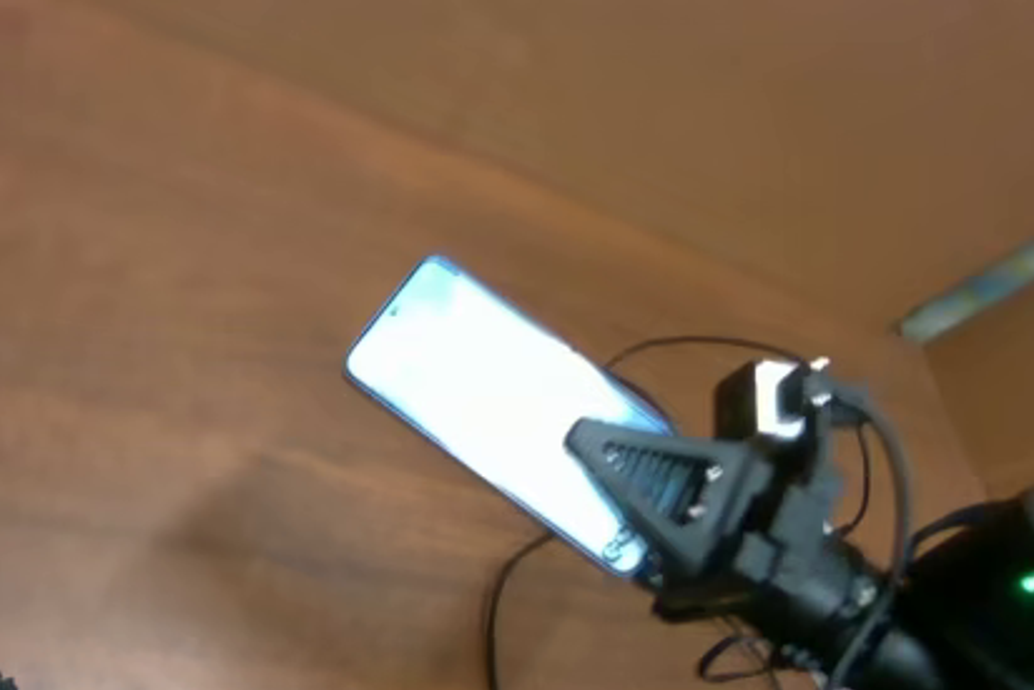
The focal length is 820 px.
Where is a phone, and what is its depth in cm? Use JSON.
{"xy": [458, 362], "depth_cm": 36.3}
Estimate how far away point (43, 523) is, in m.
0.44
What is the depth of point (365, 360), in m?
0.36
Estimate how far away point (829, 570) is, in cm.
34.6
